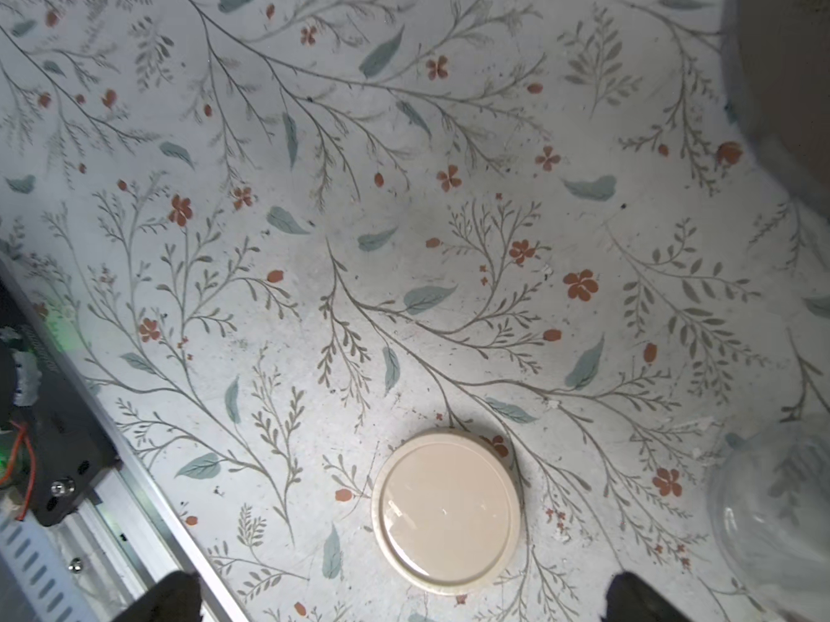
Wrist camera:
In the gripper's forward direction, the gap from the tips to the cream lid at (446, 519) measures 3.9 inches.
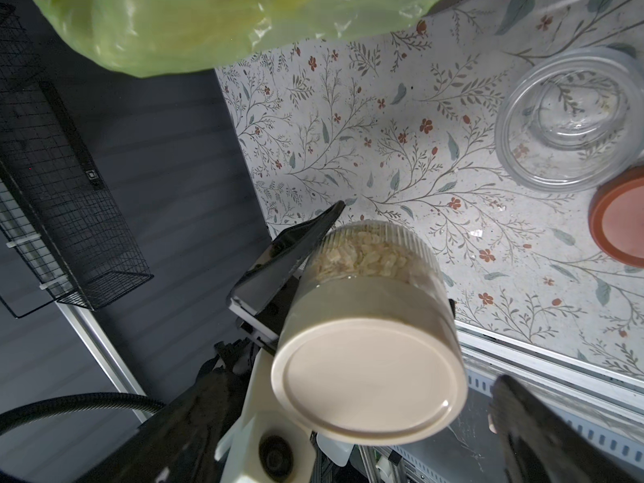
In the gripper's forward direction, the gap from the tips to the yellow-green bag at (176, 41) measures 2.0 inches.
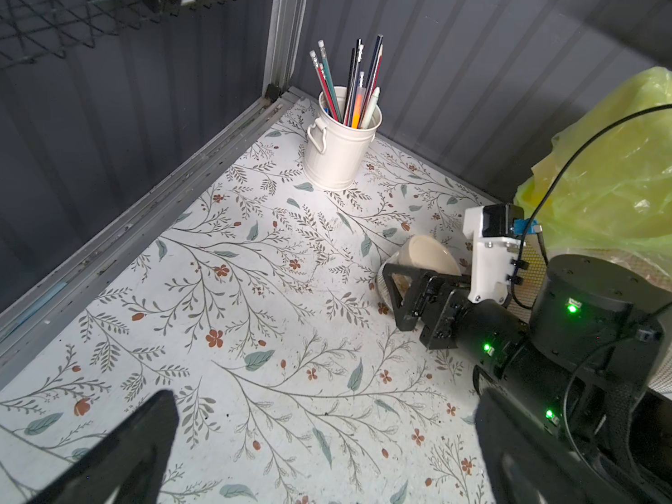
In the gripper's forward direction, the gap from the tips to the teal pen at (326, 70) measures 15.9 inches.
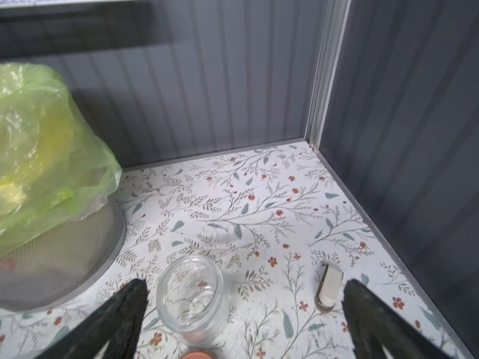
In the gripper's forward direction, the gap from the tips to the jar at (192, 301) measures 5.8 inches.
